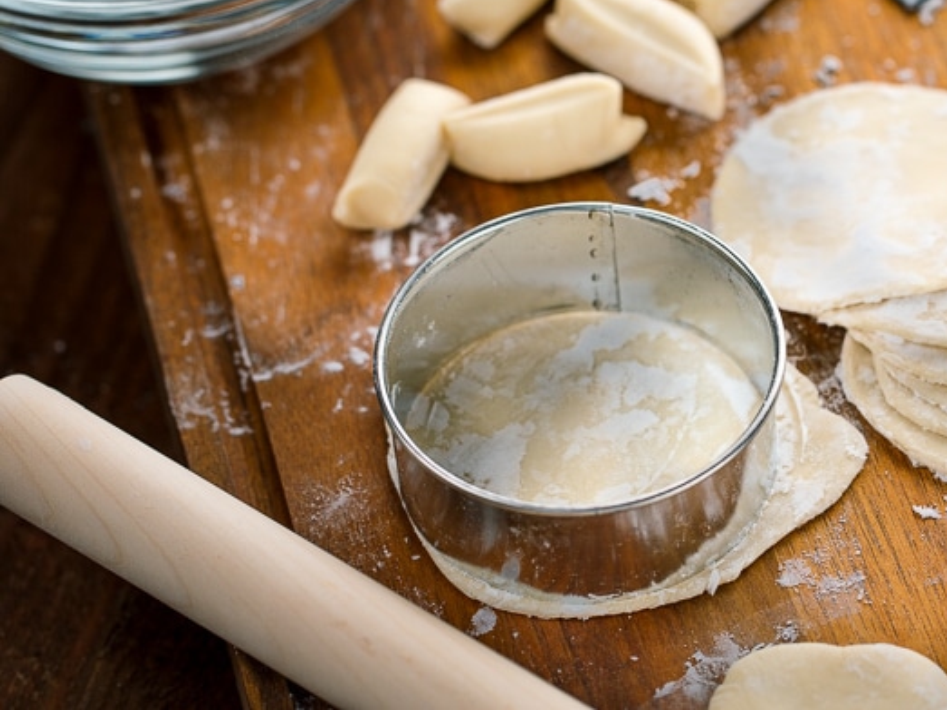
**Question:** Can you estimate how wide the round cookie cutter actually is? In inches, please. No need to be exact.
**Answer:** 4

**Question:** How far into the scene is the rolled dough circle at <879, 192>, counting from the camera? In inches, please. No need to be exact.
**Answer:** 24

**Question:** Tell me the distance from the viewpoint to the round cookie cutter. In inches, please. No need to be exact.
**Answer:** 23

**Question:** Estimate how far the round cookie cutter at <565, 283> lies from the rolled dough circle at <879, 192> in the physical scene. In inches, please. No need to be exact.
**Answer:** 3

